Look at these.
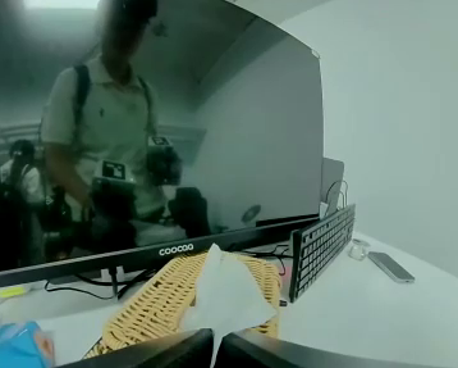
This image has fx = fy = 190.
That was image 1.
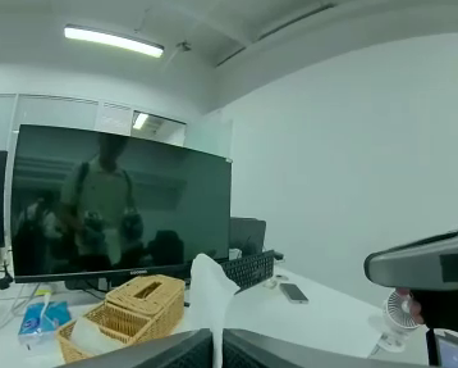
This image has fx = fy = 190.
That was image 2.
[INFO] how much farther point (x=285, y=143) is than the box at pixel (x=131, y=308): 165 centimetres
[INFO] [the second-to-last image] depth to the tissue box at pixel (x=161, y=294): 15 centimetres
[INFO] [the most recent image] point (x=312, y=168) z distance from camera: 165 centimetres
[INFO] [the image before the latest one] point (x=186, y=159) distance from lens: 22 centimetres
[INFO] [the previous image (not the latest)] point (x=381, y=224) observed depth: 63 centimetres
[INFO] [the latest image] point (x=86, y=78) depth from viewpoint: 225 centimetres
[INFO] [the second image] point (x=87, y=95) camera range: 227 centimetres
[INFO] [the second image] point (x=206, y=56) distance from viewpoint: 347 centimetres
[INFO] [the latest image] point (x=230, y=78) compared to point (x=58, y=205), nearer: Point (x=58, y=205)
